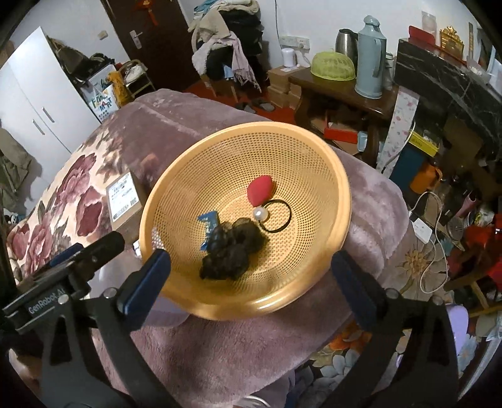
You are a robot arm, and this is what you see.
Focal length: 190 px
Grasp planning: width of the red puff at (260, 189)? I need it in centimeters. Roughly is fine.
5
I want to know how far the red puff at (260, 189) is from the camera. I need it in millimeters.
316
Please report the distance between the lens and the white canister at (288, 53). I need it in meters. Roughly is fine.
1.11
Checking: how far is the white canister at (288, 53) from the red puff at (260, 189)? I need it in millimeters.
1370
